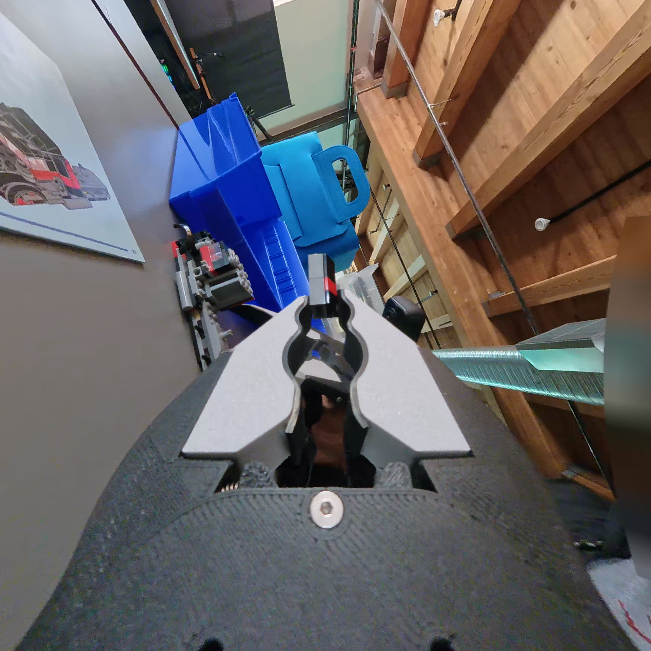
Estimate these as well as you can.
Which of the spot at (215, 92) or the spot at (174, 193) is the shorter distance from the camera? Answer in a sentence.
The spot at (174, 193) is closer to the camera.
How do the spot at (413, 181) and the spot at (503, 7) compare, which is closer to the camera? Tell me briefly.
Should be the spot at (503, 7).
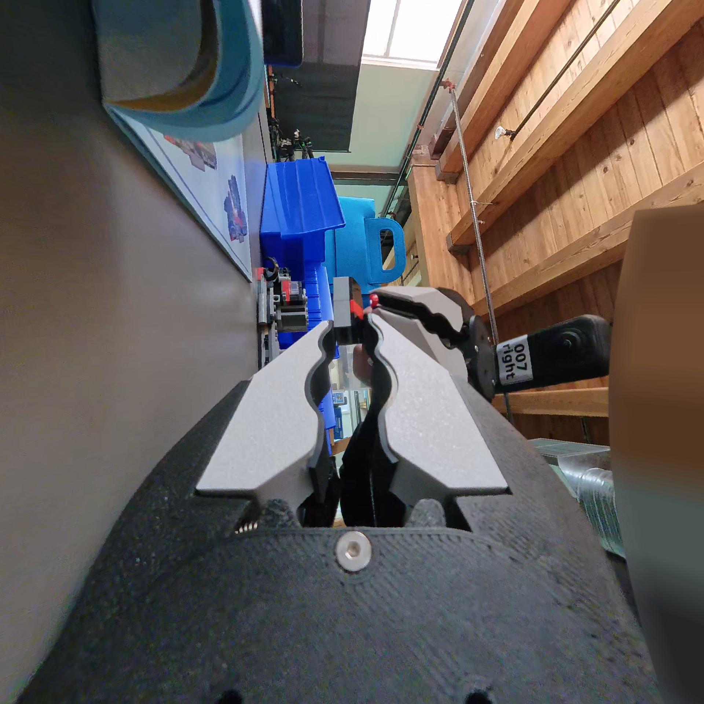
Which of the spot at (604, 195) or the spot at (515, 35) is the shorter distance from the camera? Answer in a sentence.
The spot at (604, 195) is closer to the camera.
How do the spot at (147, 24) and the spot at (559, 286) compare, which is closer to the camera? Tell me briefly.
Should be the spot at (147, 24).
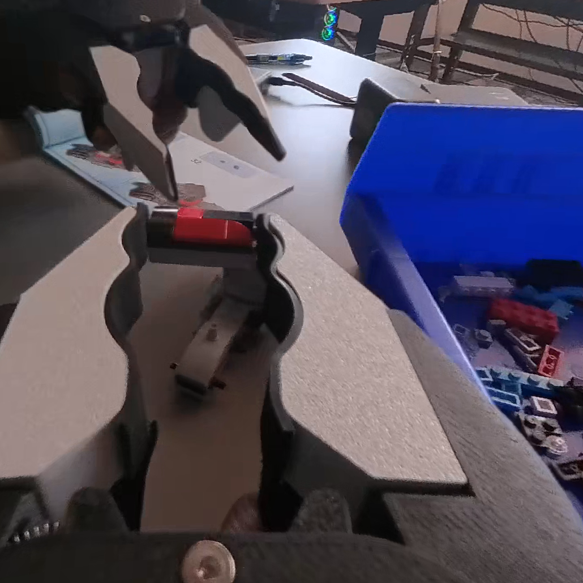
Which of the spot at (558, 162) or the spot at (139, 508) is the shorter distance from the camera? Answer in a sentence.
The spot at (139, 508) is closer to the camera.
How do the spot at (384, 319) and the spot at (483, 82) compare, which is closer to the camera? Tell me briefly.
Should be the spot at (384, 319).
